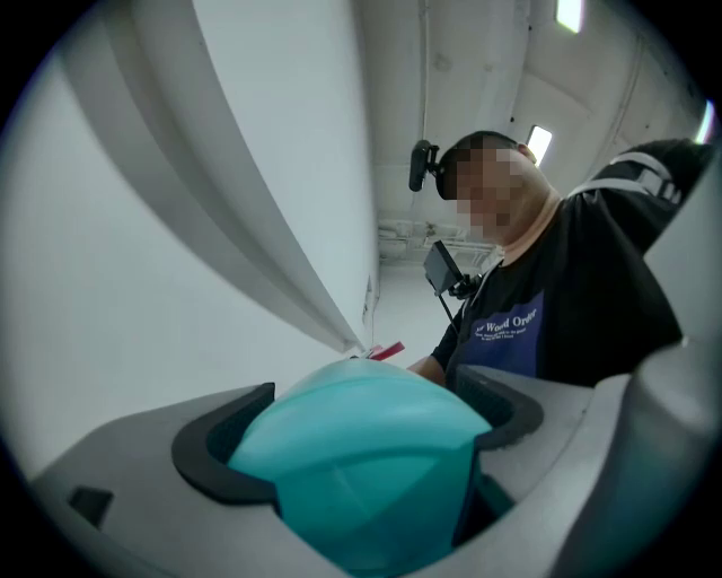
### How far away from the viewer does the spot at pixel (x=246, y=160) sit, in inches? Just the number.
9.5

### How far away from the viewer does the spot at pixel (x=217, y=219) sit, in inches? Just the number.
13.0

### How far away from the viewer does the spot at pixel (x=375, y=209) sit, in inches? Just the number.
74.1

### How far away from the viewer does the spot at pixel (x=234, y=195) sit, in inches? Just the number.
12.6

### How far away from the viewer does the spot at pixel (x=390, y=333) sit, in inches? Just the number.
97.0

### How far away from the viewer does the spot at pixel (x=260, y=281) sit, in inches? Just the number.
20.6

